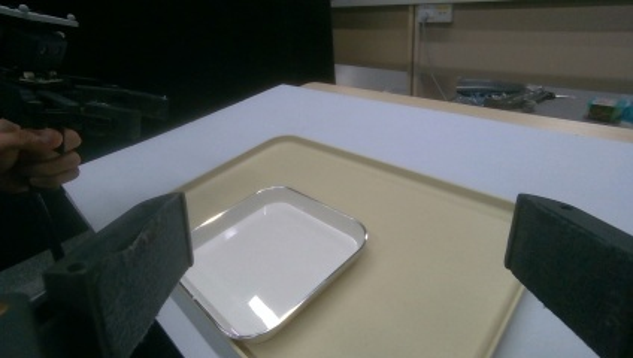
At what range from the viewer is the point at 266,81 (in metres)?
1.07

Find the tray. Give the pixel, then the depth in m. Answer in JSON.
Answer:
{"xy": [418, 224], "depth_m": 0.339}

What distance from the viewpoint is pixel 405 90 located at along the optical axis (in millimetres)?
1366

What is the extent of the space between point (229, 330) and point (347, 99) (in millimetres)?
527

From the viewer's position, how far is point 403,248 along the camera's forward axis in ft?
1.03

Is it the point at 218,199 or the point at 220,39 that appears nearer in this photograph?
the point at 218,199

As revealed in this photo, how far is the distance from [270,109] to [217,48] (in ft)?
1.21

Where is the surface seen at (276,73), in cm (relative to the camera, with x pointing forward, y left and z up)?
(109.7, 13.2, 35.5)

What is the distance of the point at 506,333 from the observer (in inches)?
9.21

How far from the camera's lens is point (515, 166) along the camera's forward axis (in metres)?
0.40

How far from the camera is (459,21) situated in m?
1.23

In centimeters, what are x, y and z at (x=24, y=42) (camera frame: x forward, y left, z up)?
(27.0, 24.3, 11.4)

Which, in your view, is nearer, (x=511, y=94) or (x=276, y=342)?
(x=276, y=342)

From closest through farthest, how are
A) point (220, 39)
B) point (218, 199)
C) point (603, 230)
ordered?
point (603, 230)
point (218, 199)
point (220, 39)

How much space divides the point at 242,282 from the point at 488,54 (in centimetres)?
129.7

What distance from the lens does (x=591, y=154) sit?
1.320 ft

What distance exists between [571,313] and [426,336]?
19.5 cm

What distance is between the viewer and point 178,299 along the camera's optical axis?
11.82 inches
